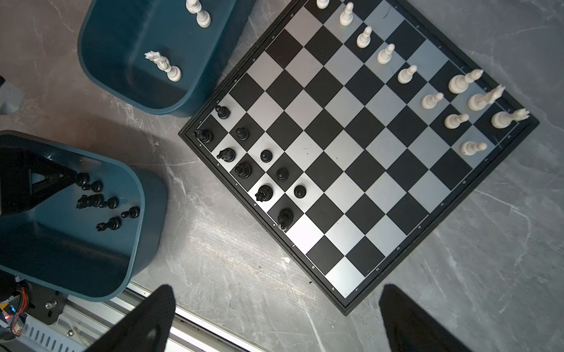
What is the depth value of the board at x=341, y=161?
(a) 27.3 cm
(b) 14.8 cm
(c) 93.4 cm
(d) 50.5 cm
(a) 27.3 cm
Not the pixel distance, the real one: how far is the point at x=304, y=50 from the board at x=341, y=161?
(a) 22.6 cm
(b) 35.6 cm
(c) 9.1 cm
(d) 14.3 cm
(d) 14.3 cm
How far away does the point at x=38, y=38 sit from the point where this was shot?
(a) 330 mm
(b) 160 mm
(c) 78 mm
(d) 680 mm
(a) 330 mm
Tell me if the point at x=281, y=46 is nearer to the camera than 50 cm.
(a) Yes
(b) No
(a) Yes
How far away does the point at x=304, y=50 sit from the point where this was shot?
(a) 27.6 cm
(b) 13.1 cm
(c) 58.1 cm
(a) 27.6 cm
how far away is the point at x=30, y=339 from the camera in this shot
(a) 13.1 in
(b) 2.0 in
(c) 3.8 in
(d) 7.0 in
(a) 13.1 in
